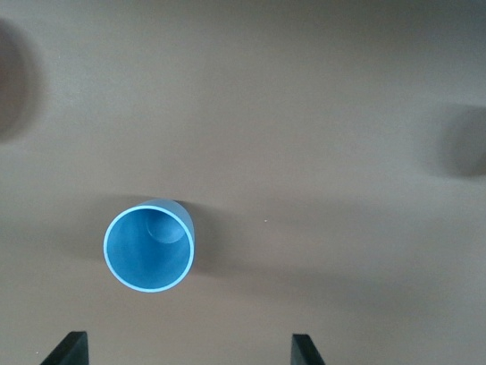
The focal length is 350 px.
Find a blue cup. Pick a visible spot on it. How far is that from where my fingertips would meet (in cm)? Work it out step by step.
Where the fingertips would meet: pixel (193, 342), depth ≈ 16.4 cm
Blue cup: pixel (148, 241), depth ≈ 39.5 cm
Ahead = object depth − fingertip depth = 39.5 − 16.4 = 23.1 cm
Right of the fingertips ≈ -6.6 cm
Down from the fingertips ≈ -3.1 cm
Total distance = √(ahead² + right² + down²) = √(23.1² + (-6.6)² + (-3.1)²) = 24.2 cm
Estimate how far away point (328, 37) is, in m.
0.360
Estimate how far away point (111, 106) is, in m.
0.378
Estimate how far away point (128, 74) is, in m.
0.371
